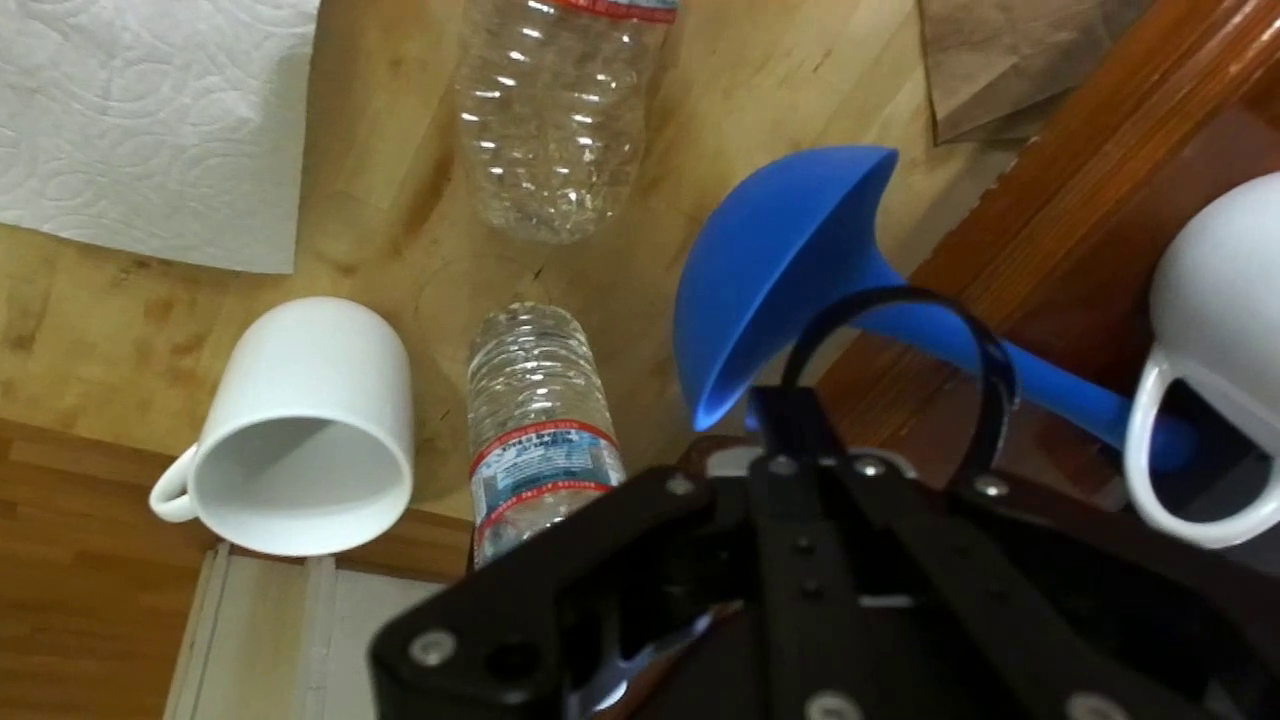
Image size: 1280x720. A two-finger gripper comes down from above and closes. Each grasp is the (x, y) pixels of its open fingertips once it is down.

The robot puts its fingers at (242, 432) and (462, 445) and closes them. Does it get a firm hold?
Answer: No

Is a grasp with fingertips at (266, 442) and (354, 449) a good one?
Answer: No

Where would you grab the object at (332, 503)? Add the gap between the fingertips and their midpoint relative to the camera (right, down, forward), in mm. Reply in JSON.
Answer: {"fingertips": [[192, 428], [420, 448]], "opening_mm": 90, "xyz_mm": [-143, 33, 316]}

